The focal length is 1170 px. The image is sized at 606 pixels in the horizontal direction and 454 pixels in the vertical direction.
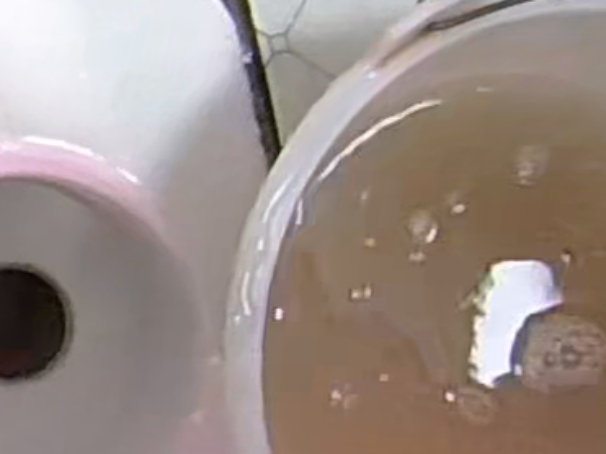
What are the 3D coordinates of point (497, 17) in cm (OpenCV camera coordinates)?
(7.0, -7.8, 44.5)

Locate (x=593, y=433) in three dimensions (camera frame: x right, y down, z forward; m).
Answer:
(0.120, 0.087, 0.527)

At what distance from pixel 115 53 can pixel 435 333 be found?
0.755 feet

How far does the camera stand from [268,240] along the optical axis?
0.430m

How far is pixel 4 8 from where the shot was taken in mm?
603

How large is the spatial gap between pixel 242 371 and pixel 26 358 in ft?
1.246

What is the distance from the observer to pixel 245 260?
0.430m

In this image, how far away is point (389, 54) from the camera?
437mm

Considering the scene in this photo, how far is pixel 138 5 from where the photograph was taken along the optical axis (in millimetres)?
618

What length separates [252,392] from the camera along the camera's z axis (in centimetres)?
42.3

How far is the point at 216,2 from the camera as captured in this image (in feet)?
2.054

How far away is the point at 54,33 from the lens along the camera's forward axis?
2.004 ft

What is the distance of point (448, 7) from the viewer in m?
0.430

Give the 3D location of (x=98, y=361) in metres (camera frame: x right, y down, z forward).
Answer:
(-0.134, 0.089, 0.761)
